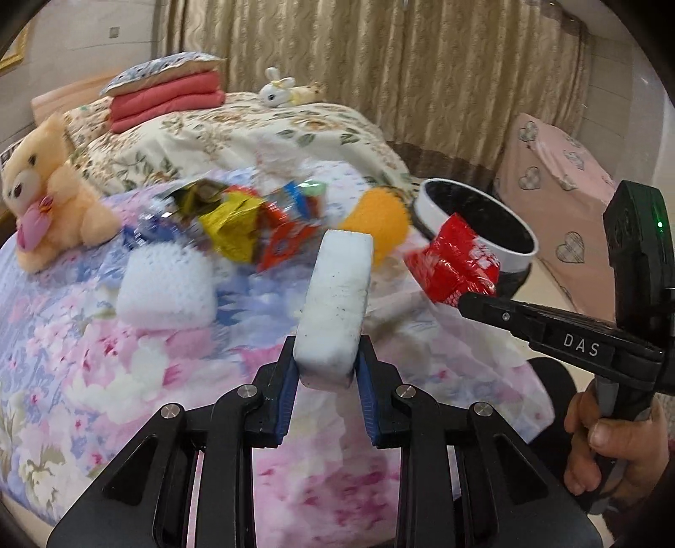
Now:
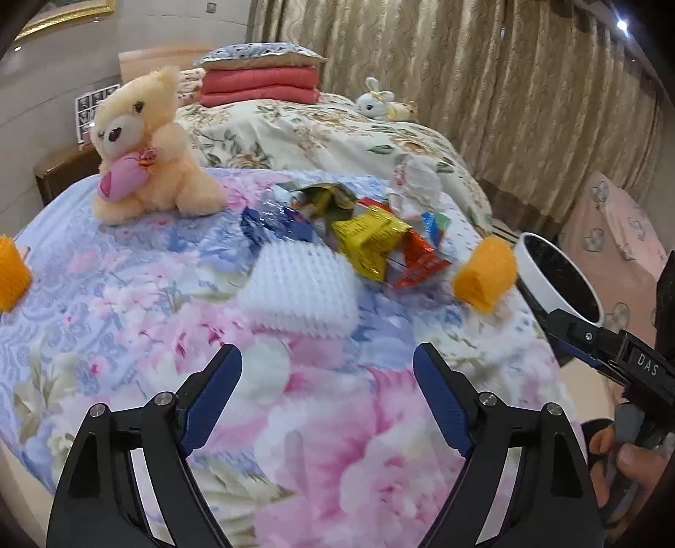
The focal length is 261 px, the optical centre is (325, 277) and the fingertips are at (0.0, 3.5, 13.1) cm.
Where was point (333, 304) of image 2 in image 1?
[179, 296]
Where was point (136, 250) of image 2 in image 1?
[54, 289]
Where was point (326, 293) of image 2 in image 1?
[171, 287]
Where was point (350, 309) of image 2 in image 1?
[199, 295]
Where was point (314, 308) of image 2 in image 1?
[168, 303]
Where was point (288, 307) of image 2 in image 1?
[150, 307]
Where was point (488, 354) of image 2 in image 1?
[379, 312]
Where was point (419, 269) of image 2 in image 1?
[285, 241]
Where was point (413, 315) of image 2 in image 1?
[286, 288]
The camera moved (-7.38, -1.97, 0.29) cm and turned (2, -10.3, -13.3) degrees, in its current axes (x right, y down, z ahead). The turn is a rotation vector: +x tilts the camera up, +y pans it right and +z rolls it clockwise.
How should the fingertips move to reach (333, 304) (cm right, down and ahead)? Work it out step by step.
Same point in image 1: (179, 296)
Lens distortion: too large to triangulate
Depth by eye ≈ 16.9 cm
Right of the camera = (x − centre x) × depth ÷ focal length = (333 − 325) × 16.9 ÷ 261 = 0.5 cm
Down from the camera = (y − centre y) × depth ÷ focal length = (304 − 277) × 16.9 ÷ 261 = 1.7 cm
From the fingertips = (right, down, depth) − fingertips = (0.5, 1.7, 16.9) − (0.0, 3.5, 13.1) = (0.5, -1.8, 3.8) cm
If I closed now, would that point be between the fingertips? no
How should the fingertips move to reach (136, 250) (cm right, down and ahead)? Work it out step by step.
Same point in image 1: (54, 289)
Lens distortion: too large to triangulate
Depth by eye ≈ 23.7 cm
Right of the camera ≈ -21.2 cm
Down from the camera ≈ -3.0 cm
From the fingertips = (right, down, depth) − fingertips = (-21.2, -3.0, 23.7) − (0.0, 3.5, 13.1) = (-21.2, -6.5, 10.6) cm
If I closed now, would that point be between the fingertips? no
